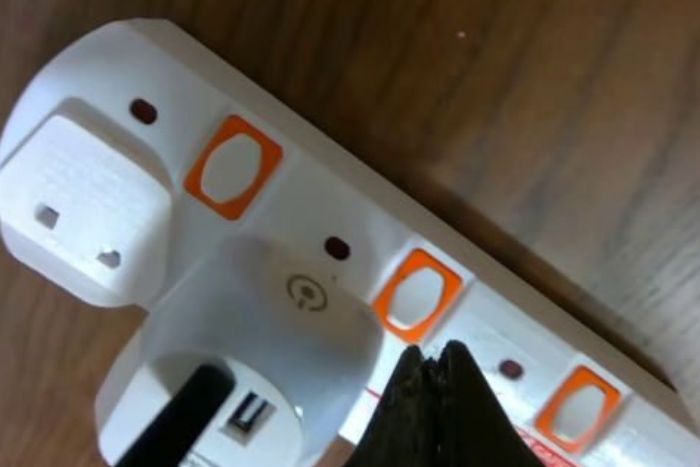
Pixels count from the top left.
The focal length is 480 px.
If the image's left-right axis were reversed, which side of the white plug would the white adapter be on: left or right?
Options: left | right
left
Which side of the white adapter would I tap, right or left as seen in the image, to move it closer to the white plug?
Options: left | right
right
